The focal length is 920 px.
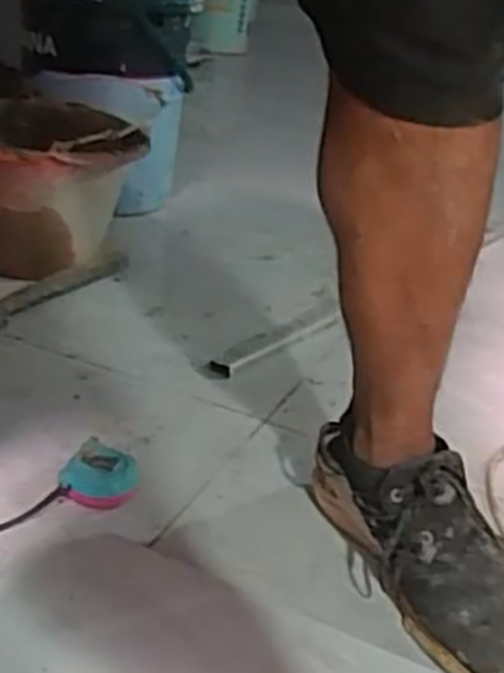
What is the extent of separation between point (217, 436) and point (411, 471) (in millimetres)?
266

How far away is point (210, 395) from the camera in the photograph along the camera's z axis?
1042 mm

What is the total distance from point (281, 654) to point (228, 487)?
9.55 inches

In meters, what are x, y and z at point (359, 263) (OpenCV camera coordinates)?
(0.077, -0.053, 0.683)

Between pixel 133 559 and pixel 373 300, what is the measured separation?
281mm

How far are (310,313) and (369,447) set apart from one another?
55.0 centimetres

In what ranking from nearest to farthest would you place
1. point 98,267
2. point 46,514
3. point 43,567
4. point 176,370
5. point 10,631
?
point 10,631
point 43,567
point 46,514
point 176,370
point 98,267

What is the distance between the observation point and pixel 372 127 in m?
0.63

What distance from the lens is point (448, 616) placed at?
0.70 metres

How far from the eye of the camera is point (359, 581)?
778mm

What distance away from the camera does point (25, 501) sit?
81.2cm

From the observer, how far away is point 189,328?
3.969 feet

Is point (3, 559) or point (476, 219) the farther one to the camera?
point (3, 559)

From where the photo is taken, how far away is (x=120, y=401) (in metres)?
1.00

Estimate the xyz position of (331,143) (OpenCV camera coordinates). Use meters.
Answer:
(0.055, -0.136, 0.662)

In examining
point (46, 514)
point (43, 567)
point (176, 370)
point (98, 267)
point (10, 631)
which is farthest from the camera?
point (98, 267)

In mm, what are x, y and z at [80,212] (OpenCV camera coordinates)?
(-239, -172, 1265)

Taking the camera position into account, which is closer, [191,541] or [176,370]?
[191,541]

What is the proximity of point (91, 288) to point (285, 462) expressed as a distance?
46.5 cm

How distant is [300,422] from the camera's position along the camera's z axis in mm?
1018

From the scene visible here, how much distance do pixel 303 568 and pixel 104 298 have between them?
57.3 centimetres

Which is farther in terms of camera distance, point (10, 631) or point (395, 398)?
point (395, 398)

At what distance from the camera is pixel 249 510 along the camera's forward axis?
85.4 cm
